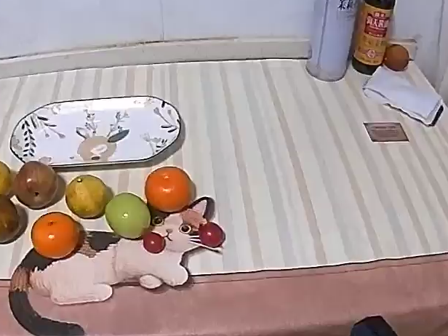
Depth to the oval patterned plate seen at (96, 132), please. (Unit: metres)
0.743

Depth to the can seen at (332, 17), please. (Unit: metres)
0.713

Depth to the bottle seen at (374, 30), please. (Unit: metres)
0.745

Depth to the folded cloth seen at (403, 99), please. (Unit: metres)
0.742

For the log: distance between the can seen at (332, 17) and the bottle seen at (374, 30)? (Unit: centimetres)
10.5

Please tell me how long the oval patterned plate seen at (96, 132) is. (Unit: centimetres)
29.0

